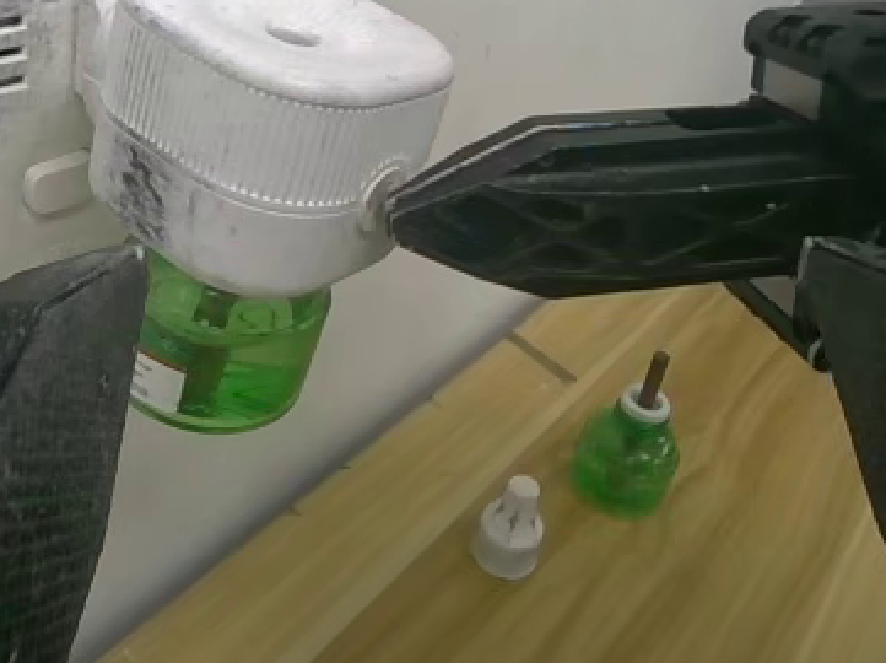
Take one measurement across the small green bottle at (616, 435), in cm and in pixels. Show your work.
Actual size ≈ 4.1 cm
Edges: (582, 435), (673, 435)
Apparent size = 673 - 582 = 91 px
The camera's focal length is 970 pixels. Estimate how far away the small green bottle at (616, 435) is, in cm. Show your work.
Depth = focal length · actual size / apparent size = 970 · 4.1 / 91 = 43.7 cm
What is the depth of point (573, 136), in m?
0.15
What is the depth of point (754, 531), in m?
0.44
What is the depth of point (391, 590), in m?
0.39
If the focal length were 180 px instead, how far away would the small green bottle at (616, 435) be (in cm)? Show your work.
Depth = focal length · actual size / apparent size = 180 · 4.1 / 91 = 8.1 cm
